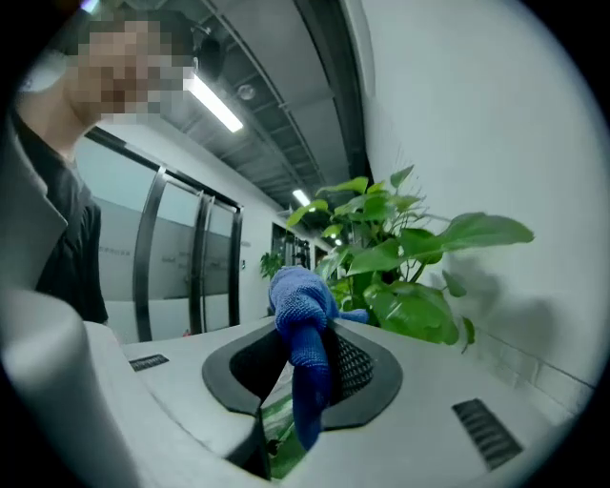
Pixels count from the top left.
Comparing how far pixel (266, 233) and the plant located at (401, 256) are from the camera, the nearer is the plant located at (401, 256).
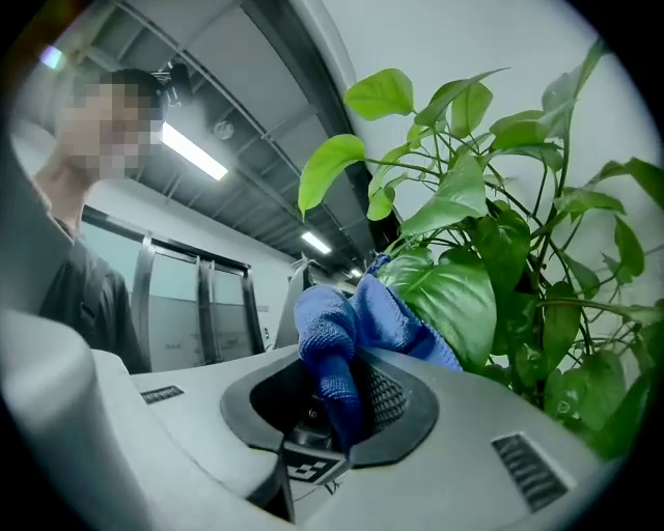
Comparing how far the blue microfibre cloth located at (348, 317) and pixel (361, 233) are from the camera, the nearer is the blue microfibre cloth located at (348, 317).
